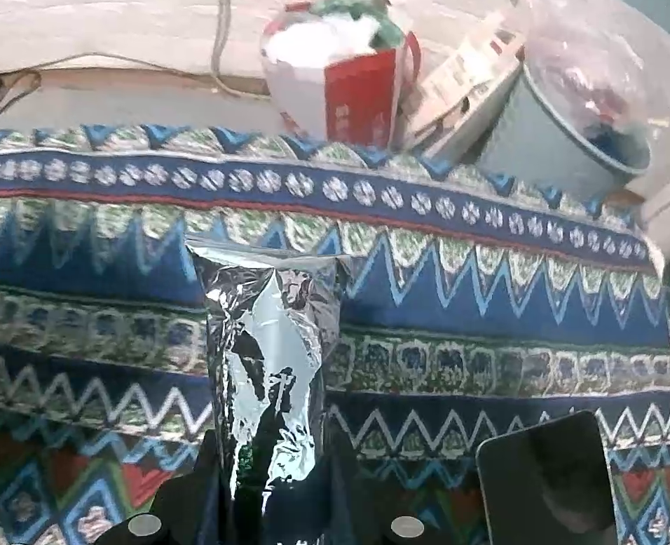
- Please report the distance between the lens and the surface at (596, 211). Use m. Round it.
- 0.24 metres
- Locate a silver foil snack bag and estimate the distance from the camera (m). If something is missing from the image, reply "null".
- (271, 389), 0.10 metres
- From the camera, how far is the surface at (616, 260), in m? Round it.
- 0.23 metres
- Give a pixel on the black phone, and its distance along the optical axis in m. If something is missing from the image, reply "null".
- (548, 487), 0.17 metres
